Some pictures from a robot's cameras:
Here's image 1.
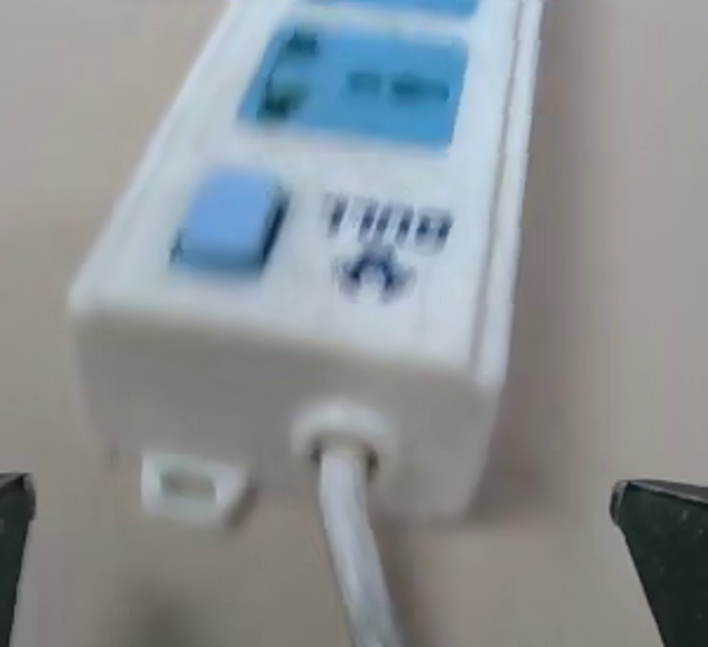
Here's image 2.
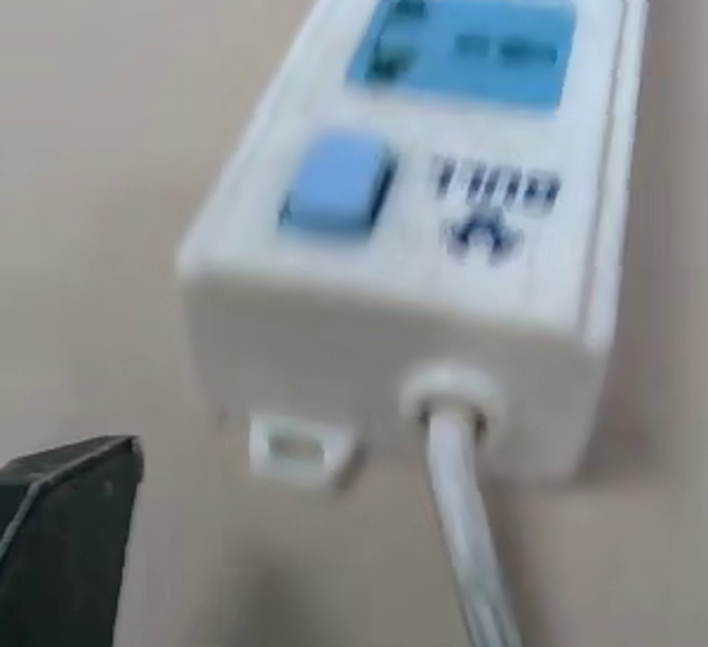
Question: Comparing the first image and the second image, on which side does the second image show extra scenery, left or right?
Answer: left

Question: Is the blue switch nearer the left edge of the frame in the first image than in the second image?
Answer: yes

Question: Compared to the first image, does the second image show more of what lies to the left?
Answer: yes

